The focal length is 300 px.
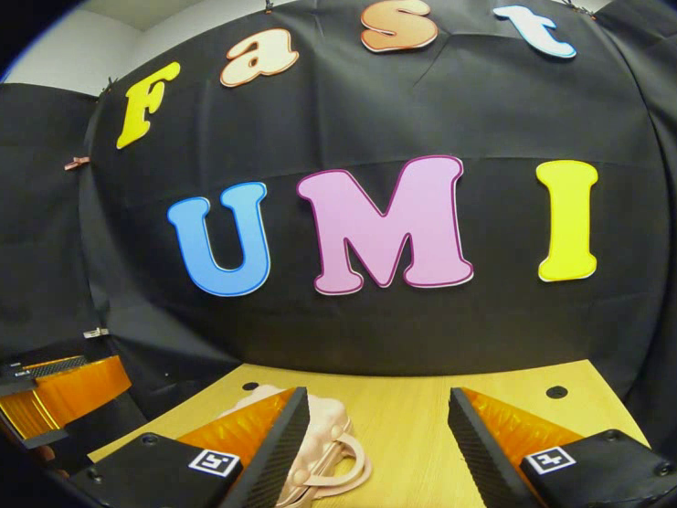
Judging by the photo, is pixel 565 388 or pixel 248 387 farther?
pixel 248 387

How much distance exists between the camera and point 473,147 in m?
0.54

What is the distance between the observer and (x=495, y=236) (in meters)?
0.56

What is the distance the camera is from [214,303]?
0.77 m

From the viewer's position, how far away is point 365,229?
2.044ft

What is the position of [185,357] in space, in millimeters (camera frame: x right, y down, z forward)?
(-528, 387, 844)

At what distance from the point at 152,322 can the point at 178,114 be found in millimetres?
749

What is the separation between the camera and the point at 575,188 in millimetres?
483

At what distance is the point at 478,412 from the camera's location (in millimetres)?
100

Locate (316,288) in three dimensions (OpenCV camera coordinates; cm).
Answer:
(-5.2, 9.1, 68.7)

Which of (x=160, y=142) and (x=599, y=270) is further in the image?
(x=160, y=142)

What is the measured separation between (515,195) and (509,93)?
28.3cm

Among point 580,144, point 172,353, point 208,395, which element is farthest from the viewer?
point 172,353

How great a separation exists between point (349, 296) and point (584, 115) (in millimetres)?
784

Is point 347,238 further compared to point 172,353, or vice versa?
point 172,353

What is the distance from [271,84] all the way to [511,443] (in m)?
0.83

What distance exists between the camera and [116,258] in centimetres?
71.8

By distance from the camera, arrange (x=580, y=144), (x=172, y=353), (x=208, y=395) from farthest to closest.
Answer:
(x=172, y=353), (x=208, y=395), (x=580, y=144)

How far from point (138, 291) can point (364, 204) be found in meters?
0.79

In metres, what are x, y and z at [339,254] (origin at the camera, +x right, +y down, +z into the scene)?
(0.002, 0.001, 0.651)

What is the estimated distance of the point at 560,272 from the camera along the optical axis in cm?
52.4

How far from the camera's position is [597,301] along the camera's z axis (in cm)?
50.2

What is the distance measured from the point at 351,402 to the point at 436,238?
1.653 ft
